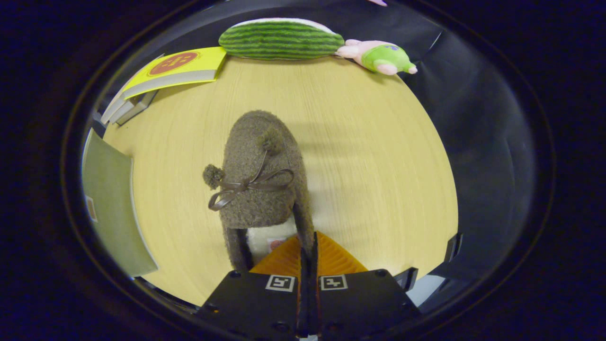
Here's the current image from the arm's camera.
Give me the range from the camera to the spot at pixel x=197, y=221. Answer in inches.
6.7
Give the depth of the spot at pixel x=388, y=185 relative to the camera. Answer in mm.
228
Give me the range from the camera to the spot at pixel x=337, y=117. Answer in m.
0.239
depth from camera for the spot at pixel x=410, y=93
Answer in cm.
31.1
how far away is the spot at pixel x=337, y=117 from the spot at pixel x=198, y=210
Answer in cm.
27.3
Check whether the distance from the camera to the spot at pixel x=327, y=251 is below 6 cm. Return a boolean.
false
